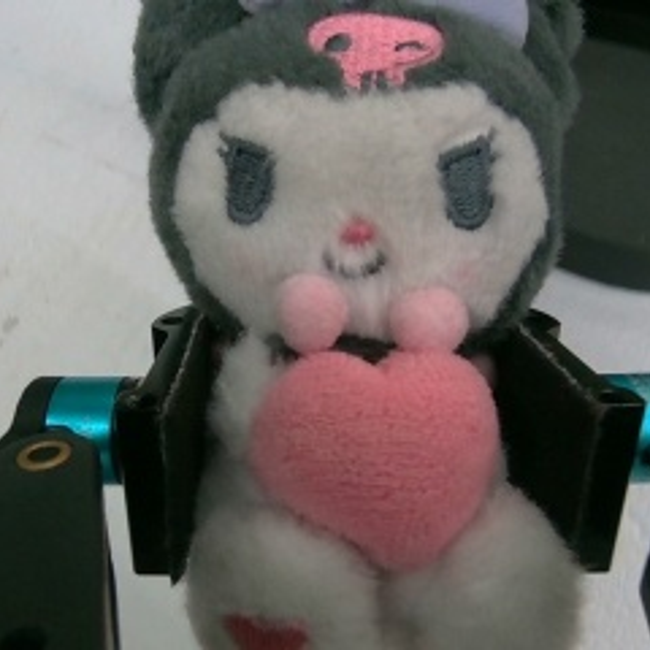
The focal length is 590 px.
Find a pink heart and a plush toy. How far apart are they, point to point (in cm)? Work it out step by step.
Pink heart: pixel (377, 434), depth ≈ 6.8 cm
Plush toy: pixel (356, 120), depth ≈ 7.2 cm
Difference in the image plane ≈ 3.8 cm
Depth difference = 7.2 - 6.8 = 0.4 cm
Straight-line distance = sqrt(difference in the image plane^2 + depth difference^2) = sqrt(3.8^2 + 0.4^2) = 3.8 cm
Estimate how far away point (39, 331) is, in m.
0.283
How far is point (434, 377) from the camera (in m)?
0.072
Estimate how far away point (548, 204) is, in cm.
7.9
